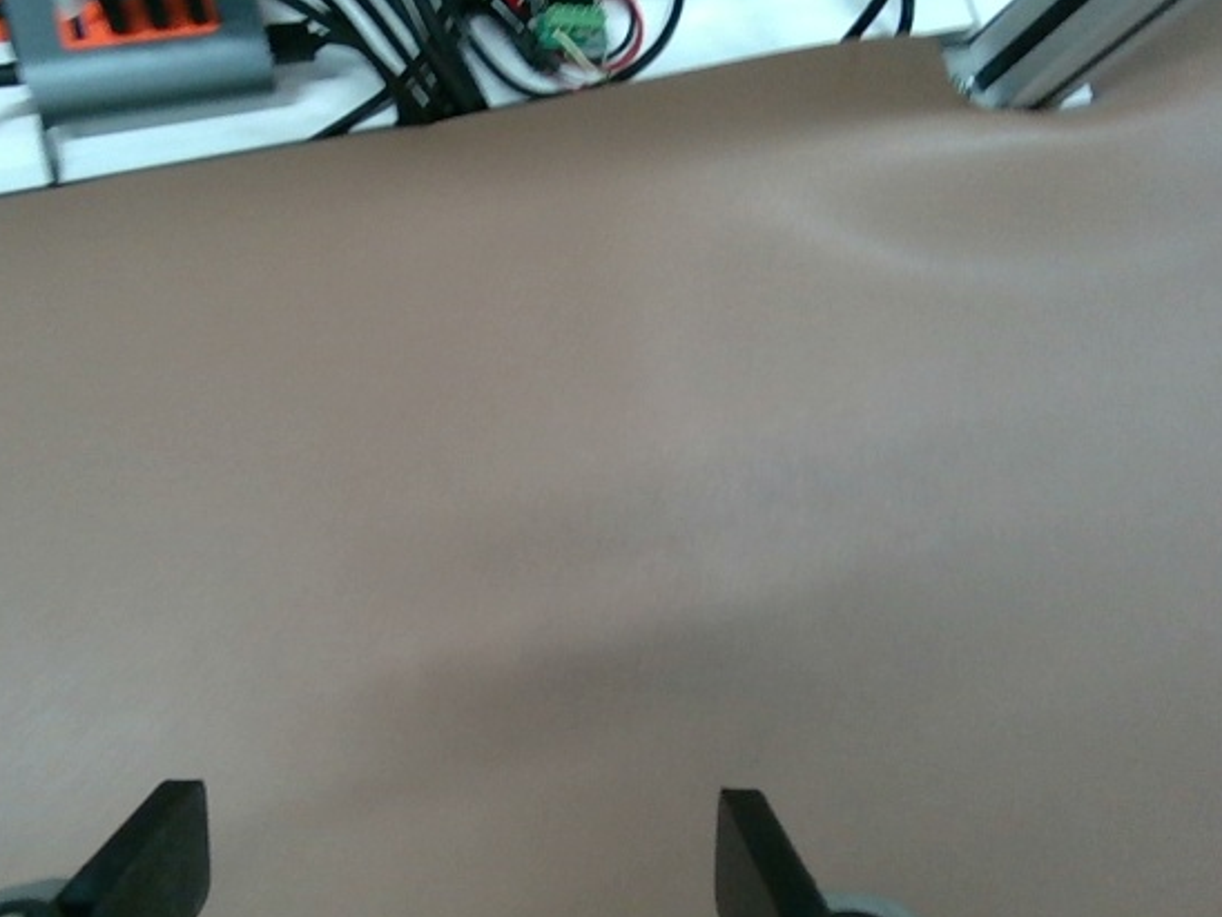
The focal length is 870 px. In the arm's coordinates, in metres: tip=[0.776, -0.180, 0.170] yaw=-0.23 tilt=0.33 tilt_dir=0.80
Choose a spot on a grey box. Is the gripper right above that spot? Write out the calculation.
Grey box: pixel (132, 54)
Where the gripper would land: (416, 756)
Error right in the image ≈ -0.115 m
Error up in the image ≈ 0.270 m
Image right, in the arm's axes = (cos(yaw), sin(yaw)) = (cos(-0.23), sin(-0.23)) = (0.974, -0.228)
Image up, in the arm's axes = (-sin(yaw), cos(yaw)) = (0.228, 0.974)
Move = error right × image right + error up × image up = -0.115 × (0.974, -0.228) + 0.270 × (0.228, 0.974) = (-0.050, 0.289) m
Target = tip + move = (0.776, -0.180) + (-0.050, 0.289) = (0.726, 0.109) m
Length of the move = √((-0.050)² + 0.289²) = 0.293 m
Lined up (within 0.02 m)? 0.293 ≥ 0.02, so no
